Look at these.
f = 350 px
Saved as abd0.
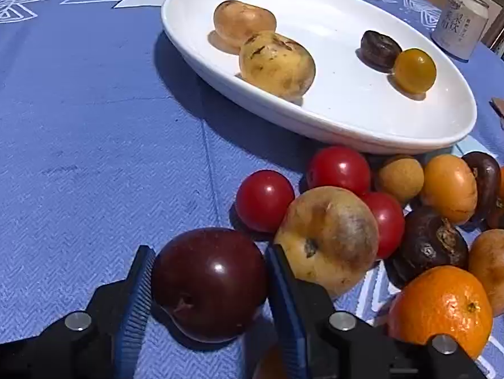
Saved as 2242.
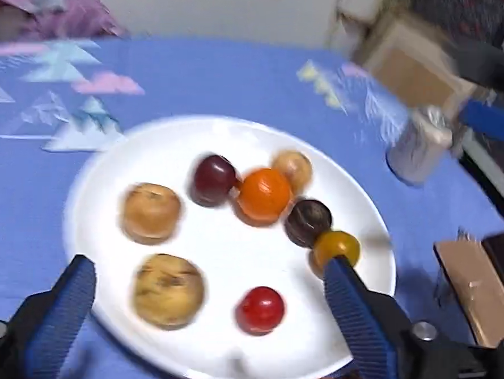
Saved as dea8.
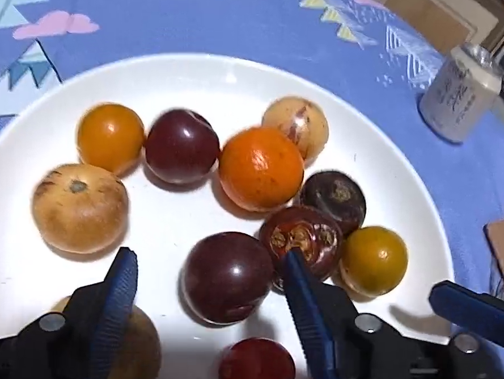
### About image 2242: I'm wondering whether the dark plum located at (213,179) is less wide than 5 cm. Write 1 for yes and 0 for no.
1

